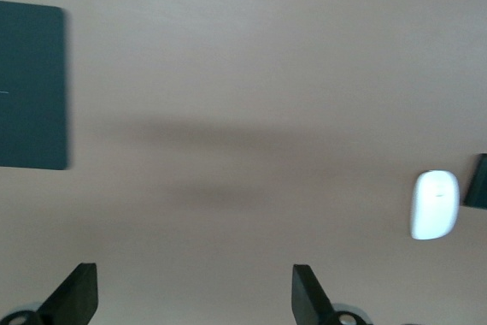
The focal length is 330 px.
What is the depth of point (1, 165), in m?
0.439
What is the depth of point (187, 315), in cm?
52.8
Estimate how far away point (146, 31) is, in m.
0.409
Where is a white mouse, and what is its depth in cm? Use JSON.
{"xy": [434, 209], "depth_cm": 49.5}
